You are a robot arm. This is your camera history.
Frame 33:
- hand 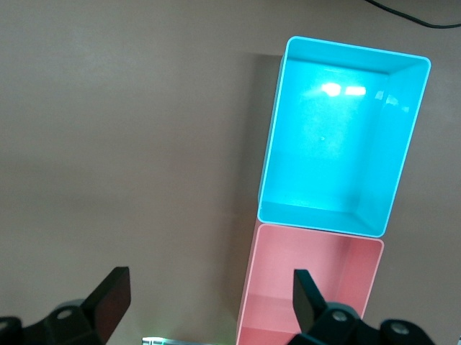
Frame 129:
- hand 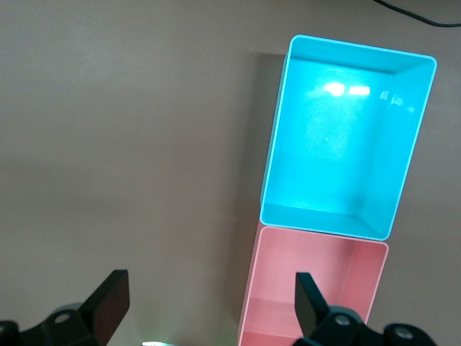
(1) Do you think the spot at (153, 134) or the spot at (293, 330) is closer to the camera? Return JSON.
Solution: {"result": "spot at (153, 134)"}
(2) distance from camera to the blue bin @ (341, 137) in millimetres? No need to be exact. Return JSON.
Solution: {"result_mm": 576}
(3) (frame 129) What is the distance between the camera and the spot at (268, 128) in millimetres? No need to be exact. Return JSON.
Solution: {"result_mm": 572}
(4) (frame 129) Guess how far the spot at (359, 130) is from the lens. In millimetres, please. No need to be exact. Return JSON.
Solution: {"result_mm": 573}
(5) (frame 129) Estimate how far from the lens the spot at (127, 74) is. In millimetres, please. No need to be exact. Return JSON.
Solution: {"result_mm": 552}
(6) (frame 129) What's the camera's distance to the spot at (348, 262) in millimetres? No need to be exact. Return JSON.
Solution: {"result_mm": 626}
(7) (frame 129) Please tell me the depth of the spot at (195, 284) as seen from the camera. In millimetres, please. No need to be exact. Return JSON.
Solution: {"result_mm": 642}
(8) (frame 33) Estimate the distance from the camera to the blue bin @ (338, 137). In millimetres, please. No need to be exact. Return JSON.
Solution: {"result_mm": 578}
